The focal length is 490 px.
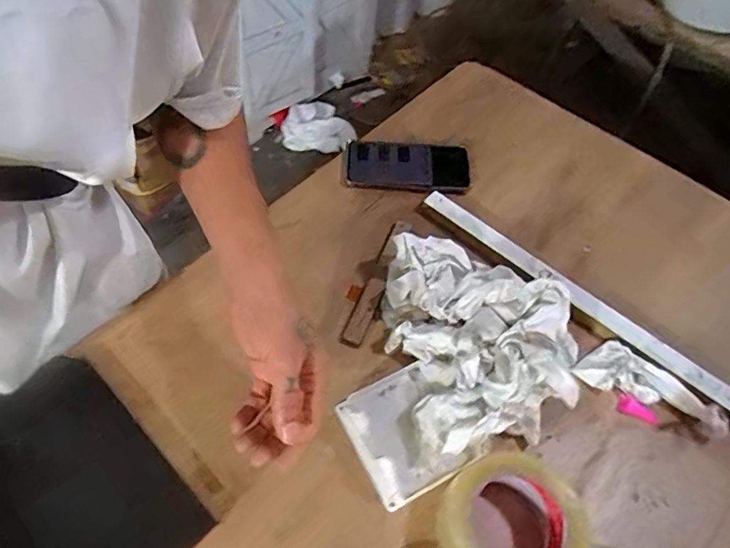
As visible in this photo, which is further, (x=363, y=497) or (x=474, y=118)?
(x=474, y=118)

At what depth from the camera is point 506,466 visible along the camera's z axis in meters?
0.442

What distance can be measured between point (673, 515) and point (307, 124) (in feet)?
5.622

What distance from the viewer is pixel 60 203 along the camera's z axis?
0.325 metres

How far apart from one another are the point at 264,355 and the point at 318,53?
1.800 meters

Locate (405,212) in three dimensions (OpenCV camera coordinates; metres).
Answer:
(0.050, -0.077, 0.628)

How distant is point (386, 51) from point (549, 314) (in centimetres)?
205.8

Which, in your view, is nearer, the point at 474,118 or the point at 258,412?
the point at 258,412

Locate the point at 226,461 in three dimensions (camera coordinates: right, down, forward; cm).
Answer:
(-13.0, 17.6, 45.9)

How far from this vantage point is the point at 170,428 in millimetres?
471

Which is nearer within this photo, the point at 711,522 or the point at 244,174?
the point at 244,174

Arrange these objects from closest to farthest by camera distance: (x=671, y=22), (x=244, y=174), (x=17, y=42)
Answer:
(x=17, y=42) < (x=244, y=174) < (x=671, y=22)

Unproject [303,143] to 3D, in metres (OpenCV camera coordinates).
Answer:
(-0.241, -0.507, 1.916)

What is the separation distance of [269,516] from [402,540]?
12.0 centimetres

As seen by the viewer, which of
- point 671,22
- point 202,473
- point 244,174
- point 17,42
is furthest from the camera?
point 671,22

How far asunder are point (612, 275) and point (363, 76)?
170.8 centimetres

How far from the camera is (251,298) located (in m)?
0.395

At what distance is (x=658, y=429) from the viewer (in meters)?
0.522

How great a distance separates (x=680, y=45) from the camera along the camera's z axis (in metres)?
1.504

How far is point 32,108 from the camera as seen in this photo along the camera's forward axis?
21.5cm

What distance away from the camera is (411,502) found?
45.7cm

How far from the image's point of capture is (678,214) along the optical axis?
2.234ft

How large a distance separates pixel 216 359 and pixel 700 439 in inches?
19.51
